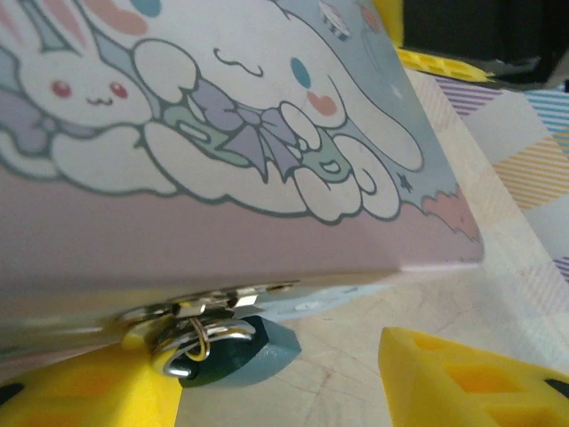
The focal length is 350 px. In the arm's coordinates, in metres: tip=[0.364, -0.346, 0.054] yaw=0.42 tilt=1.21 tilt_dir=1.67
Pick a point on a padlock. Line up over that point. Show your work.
Padlock: at (244, 357)
Spot straight below the gripper: (282, 346)
Offset right in the image ≈ -0.012 m
Offset up in the image ≈ -0.005 m
Image right, in the arm's axes = (cos(yaw), sin(yaw)) = (cos(0.42), sin(0.42)) = (0.913, 0.408)
Image up, in the arm's axes = (-sin(yaw), cos(yaw)) = (-0.408, 0.913)
Move = offset right · image right + offset up · image up = -0.012 · (0.913, 0.408) + (-0.005) · (-0.408, 0.913) = (-0.009, -0.009) m
Goal = tip + move = (0.364, -0.346) + (-0.009, -0.009) = (0.355, -0.355) m
Distance to move = √((-0.009)² + (-0.009)²) = 0.013 m
Already lined up (within 0.02 m)? 0.013 < 0.02, so yes
